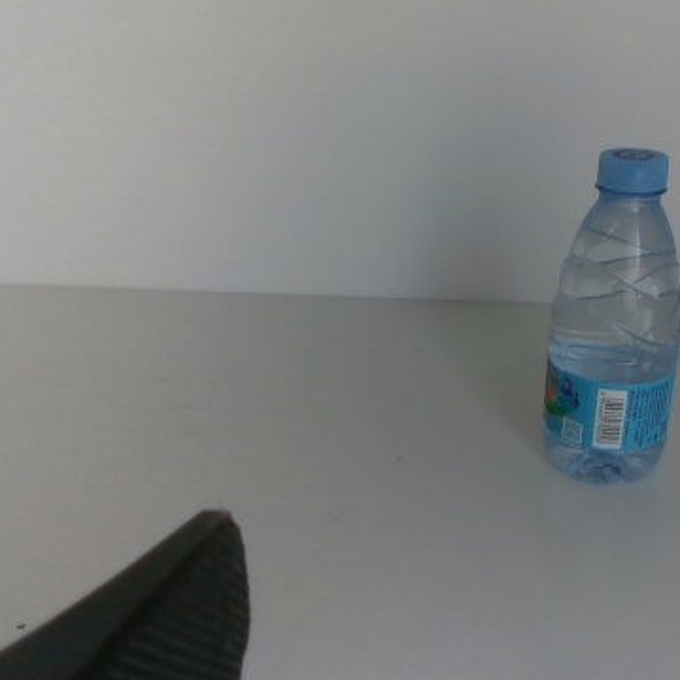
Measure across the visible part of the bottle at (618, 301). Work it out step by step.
Actual size ≈ 16.8 cm
Edges: (599, 483), (634, 150)
Apparent size = √((634 - 599)² + (483 - 150)²) = 335 px
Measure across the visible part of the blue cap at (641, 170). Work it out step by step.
Actual size ≈ 3.1 cm
Edges: (597, 170), (667, 170)
Apparent size = 667 - 597 = 70 px
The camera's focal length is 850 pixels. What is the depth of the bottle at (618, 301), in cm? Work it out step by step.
Distance from the camera = focal length × actual size / apparent size = 850 × 16.8 / 335 = 42.6 cm
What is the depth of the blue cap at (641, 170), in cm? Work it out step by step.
Distance from the camera = focal length × actual size / apparent size = 850 × 3.1 / 70 = 37.6 cm
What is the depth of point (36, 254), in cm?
64.0
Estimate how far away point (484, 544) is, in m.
0.404
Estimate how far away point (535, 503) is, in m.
0.435
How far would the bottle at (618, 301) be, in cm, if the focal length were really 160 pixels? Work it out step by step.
Distance from the camera = focal length × actual size / apparent size = 160 × 16.8 / 335 = 8.0 cm
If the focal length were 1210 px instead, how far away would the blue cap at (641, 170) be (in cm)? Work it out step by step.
Distance from the camera = focal length × actual size / apparent size = 1210 × 3.1 / 70 = 53.6 cm
